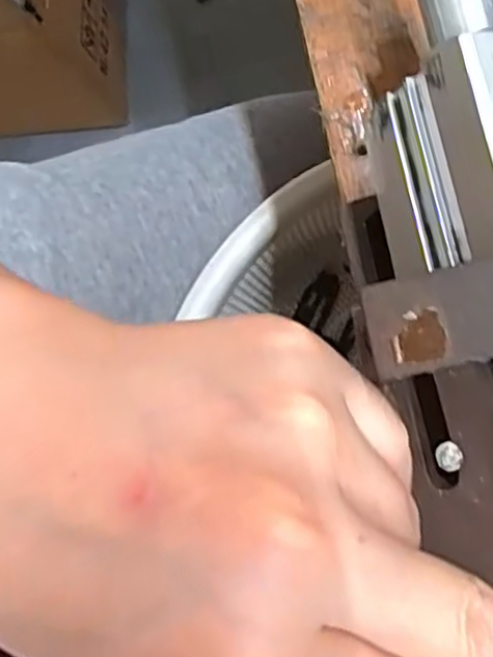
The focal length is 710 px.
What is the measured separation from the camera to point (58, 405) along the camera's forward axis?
0.496 feet

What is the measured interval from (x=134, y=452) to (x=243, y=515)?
0.080 feet

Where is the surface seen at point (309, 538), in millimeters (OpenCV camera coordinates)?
(12, 33, 129)

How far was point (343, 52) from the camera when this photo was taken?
0.246 metres

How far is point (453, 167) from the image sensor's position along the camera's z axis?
156mm

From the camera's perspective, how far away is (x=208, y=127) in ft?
1.548

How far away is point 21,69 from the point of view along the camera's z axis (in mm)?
754

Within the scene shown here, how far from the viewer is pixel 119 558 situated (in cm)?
13.5

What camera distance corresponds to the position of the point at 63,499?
0.469ft

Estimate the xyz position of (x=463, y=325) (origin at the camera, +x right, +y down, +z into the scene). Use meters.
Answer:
(0.044, -0.001, 0.142)

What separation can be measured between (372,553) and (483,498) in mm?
82

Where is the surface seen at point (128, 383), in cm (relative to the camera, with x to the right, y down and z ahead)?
(-2.2, 0.9, 15.1)

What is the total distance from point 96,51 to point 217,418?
811 millimetres

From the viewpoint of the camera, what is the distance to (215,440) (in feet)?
0.459

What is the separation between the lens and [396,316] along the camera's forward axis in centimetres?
14.8

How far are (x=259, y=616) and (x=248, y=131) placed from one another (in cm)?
38.2
